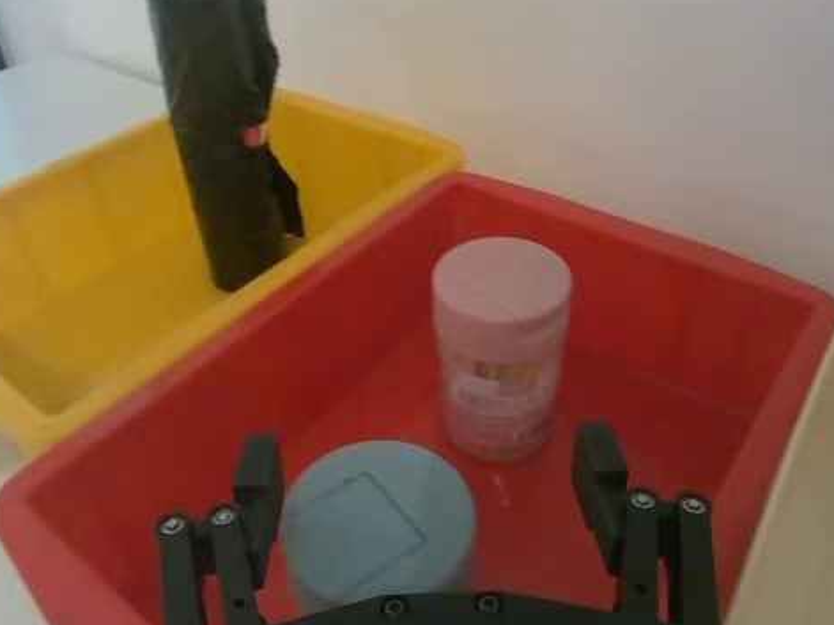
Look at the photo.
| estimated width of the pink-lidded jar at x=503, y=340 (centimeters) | 4.5 |
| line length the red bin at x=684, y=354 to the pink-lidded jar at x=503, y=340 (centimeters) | 10.3 |
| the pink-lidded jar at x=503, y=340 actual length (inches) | 3.5 |
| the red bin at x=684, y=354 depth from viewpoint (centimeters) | 29.4 |
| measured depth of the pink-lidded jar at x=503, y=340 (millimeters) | 237 |
